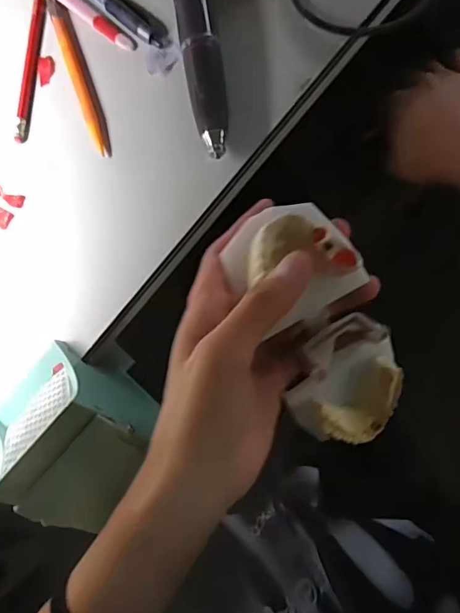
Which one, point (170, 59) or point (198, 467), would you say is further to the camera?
point (170, 59)

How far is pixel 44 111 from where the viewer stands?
375 millimetres

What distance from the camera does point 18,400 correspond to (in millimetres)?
331

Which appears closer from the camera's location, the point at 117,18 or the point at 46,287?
the point at 117,18

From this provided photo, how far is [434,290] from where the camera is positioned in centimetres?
39.0

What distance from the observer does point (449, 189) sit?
0.374 metres

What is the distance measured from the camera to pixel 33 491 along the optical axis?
0.885 ft

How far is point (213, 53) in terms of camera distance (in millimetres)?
341

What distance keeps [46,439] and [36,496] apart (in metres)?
0.042

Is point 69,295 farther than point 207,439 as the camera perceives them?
Yes

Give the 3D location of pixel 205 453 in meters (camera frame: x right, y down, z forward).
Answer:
(-0.012, 0.070, 0.223)

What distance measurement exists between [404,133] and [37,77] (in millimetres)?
286

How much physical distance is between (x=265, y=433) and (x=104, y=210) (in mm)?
234

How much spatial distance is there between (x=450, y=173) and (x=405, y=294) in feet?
0.315

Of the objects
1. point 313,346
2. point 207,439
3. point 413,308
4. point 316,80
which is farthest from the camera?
point 413,308

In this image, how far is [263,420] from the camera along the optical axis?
10.50 inches

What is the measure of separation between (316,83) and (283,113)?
32mm

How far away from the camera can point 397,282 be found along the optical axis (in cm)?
41.2

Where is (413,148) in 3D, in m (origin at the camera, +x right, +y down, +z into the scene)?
(0.141, -0.121, 0.393)

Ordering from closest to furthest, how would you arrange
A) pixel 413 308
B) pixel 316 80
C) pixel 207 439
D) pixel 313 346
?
pixel 207 439 → pixel 313 346 → pixel 316 80 → pixel 413 308

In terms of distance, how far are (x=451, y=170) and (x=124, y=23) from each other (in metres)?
0.260

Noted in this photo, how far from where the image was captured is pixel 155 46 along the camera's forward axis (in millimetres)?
358

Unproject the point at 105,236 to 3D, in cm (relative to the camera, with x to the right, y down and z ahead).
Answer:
(-10.5, -5.8, 40.5)
